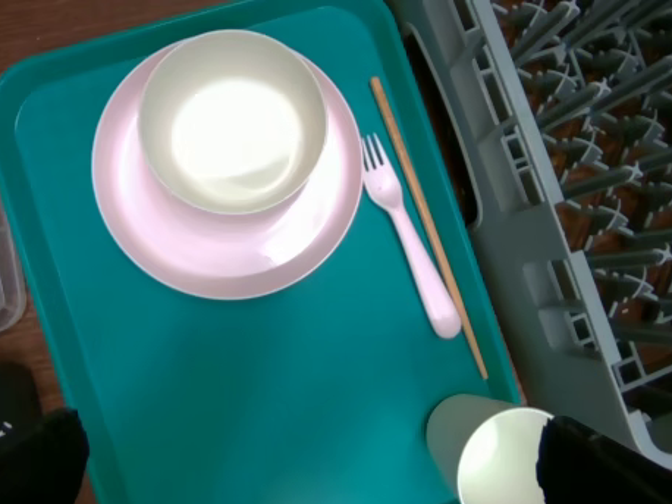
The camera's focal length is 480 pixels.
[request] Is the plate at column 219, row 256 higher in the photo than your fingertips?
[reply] Yep.
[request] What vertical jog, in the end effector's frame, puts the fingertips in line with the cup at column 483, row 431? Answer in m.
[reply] For the arm to point straight at the cup at column 483, row 431, its up/down shift in gripper coordinates is 0.132 m down.
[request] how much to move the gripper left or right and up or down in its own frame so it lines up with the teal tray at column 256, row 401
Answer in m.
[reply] The sideways and vertical offset from the gripper's axis to the teal tray at column 256, row 401 is 0.041 m to the left and 0.167 m down.
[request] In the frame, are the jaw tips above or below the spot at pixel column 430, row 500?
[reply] The jaw tips appear above the spot at pixel column 430, row 500 in the frame.
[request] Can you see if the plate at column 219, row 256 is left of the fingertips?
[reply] Yep
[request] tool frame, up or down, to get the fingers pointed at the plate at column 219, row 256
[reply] In gripper coordinates, pointing straight at the plate at column 219, row 256 requires the gripper to move down.
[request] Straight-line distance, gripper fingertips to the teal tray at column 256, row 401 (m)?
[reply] I estimate 0.259 m.
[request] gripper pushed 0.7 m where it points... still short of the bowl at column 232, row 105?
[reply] Nope
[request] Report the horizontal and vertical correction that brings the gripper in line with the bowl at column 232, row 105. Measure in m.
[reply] It needs 0.058 m to the left and 0.025 m up.
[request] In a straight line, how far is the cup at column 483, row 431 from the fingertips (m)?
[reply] The fingertips are 0.211 m from the cup at column 483, row 431.
